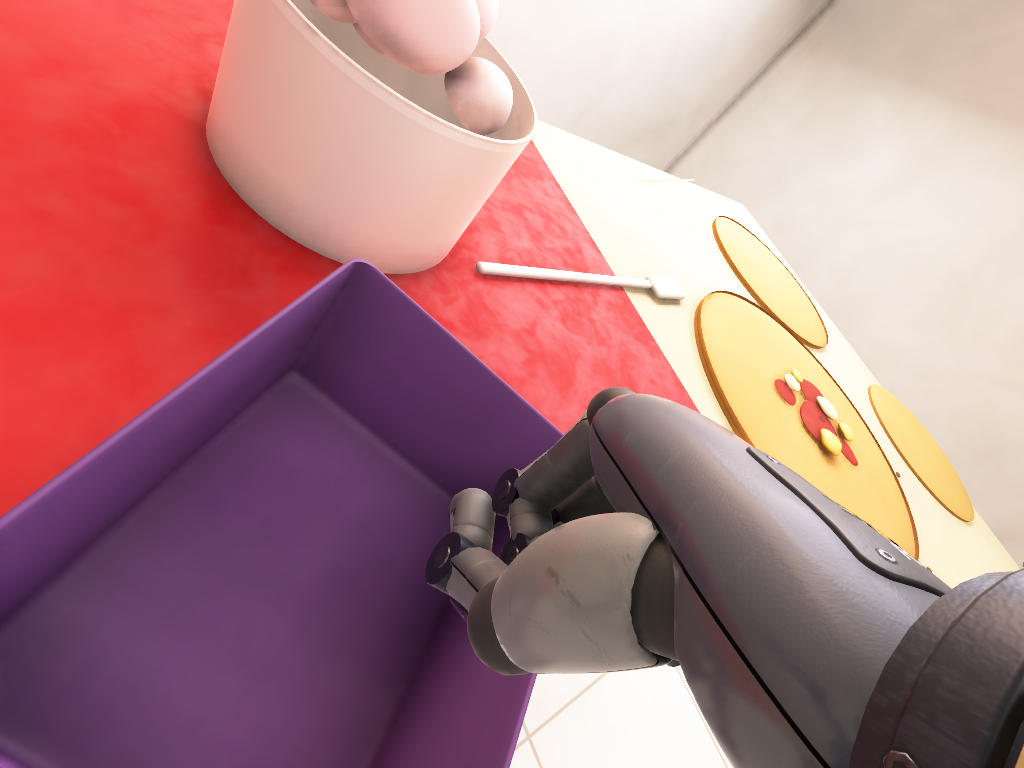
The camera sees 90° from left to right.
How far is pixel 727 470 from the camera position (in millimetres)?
97

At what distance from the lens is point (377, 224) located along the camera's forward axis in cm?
41.0

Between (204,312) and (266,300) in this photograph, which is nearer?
(204,312)

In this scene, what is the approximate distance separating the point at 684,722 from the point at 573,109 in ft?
7.221

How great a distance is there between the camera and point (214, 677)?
0.797 ft

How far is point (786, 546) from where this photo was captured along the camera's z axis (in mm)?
78

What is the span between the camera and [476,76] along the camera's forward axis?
0.391 metres

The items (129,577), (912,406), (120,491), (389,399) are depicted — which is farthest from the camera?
(912,406)

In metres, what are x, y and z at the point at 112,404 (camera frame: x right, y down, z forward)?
(-0.217, 0.011, 0.279)

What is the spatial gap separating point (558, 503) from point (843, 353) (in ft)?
4.661

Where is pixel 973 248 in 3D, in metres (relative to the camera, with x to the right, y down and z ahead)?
(1.747, -0.513, 1.947)

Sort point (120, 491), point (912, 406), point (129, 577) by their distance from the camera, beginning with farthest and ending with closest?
point (912, 406), point (129, 577), point (120, 491)

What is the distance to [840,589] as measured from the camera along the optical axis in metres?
0.071

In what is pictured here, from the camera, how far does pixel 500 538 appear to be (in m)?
0.336

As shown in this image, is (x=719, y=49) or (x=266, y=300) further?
(x=719, y=49)

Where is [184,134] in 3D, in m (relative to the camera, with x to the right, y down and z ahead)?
(-0.261, -0.199, 0.411)

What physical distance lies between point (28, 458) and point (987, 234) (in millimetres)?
2676

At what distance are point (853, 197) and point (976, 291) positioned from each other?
594mm

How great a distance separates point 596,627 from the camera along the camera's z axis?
93 millimetres

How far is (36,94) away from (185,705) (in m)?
0.405

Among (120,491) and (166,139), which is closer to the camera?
(120,491)

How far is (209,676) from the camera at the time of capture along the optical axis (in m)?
0.242

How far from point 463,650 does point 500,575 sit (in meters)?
0.168
